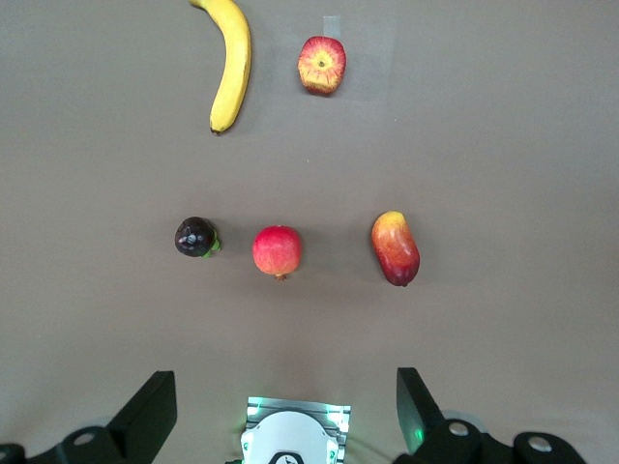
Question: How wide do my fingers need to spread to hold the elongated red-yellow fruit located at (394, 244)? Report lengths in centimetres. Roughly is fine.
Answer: 6

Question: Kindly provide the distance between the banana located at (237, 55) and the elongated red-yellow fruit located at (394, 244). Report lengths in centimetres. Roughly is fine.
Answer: 35

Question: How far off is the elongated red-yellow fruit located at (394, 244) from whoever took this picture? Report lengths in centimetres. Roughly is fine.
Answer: 57

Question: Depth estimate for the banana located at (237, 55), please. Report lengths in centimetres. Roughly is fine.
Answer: 51

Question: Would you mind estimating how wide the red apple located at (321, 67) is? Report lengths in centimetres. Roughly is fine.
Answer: 6

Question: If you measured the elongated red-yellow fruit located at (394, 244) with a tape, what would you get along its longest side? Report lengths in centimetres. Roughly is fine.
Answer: 11

